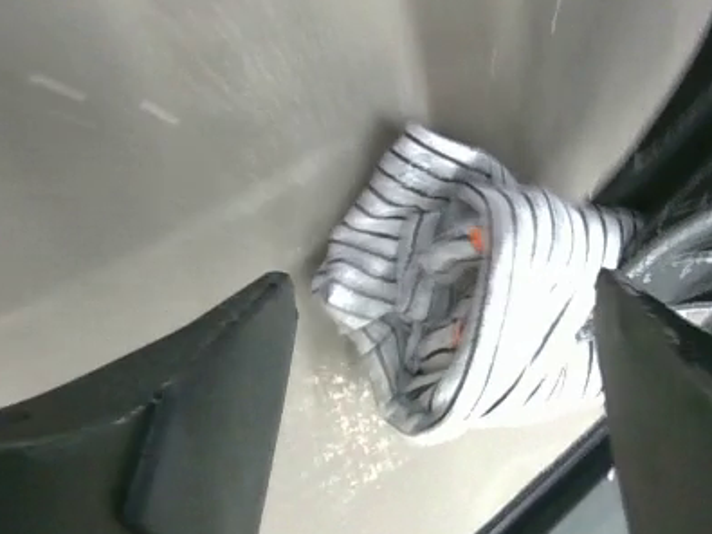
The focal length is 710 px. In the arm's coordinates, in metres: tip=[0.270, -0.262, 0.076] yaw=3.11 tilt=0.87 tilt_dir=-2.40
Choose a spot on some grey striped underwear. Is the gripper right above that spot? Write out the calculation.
Grey striped underwear: pixel (456, 273)
Going straight down, the gripper lands at: (303, 219)
Offset right in the image ≈ 0.034 m
Offset up in the image ≈ -0.018 m
Image right, in the arm's axes = (cos(yaw), sin(yaw)) = (cos(3.11), sin(3.11)) = (-1.000, 0.032)
Image up, in the arm's axes = (-sin(yaw), cos(yaw)) = (-0.032, -1.000)
Move = offset right × image right + offset up × image up = 0.034 × (-1.000, 0.032) + (-0.018) × (-0.032, -1.000) = (-0.033, 0.019) m
Goal = tip + move = (0.270, -0.262) + (-0.033, 0.019) = (0.237, -0.243) m
Length of the move = √((-0.033)² + 0.019²) = 0.038 m
Lined up (within 0.02 m)? 0.038 ≥ 0.02, so no
